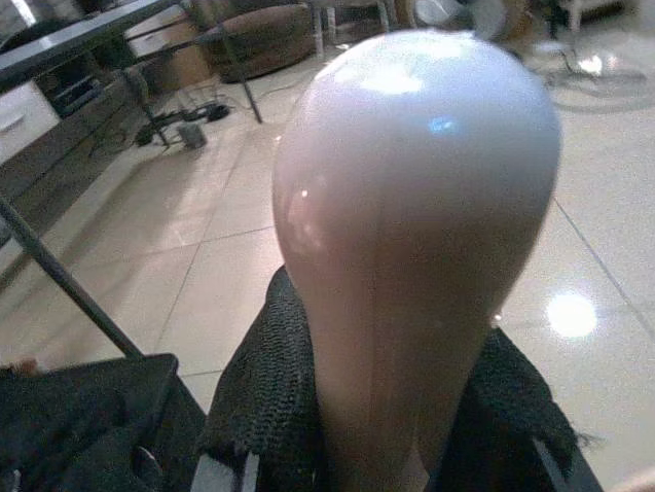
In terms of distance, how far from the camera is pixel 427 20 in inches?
62.61

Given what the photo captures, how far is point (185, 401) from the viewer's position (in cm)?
68.4

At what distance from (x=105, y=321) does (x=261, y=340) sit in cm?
92.9

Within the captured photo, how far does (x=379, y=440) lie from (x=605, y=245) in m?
1.000

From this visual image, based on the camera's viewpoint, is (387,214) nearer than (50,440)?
Yes

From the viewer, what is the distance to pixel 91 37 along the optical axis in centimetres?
93.8

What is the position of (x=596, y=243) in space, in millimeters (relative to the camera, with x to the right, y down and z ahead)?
(572, -5, 882)

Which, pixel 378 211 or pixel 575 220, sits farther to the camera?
pixel 575 220

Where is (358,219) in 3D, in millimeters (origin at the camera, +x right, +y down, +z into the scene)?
(4, -3, 52)

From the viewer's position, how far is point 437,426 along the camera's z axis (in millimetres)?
58

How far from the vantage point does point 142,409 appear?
58.9 cm

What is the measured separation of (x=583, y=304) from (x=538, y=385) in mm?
864

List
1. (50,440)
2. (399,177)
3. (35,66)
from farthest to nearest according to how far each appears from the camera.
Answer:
1. (35,66)
2. (50,440)
3. (399,177)

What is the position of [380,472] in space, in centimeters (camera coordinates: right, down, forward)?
(0.8, 3.4, 6.2)

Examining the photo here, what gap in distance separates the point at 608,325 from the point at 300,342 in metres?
0.863

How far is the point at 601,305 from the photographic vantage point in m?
0.778

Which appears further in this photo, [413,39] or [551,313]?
[551,313]

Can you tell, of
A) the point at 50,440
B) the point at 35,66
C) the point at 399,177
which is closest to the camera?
the point at 399,177

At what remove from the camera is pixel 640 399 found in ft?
2.097

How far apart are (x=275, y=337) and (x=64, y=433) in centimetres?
62.8

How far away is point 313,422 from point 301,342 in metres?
0.011

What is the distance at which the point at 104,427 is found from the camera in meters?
0.554

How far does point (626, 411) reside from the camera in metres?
0.631
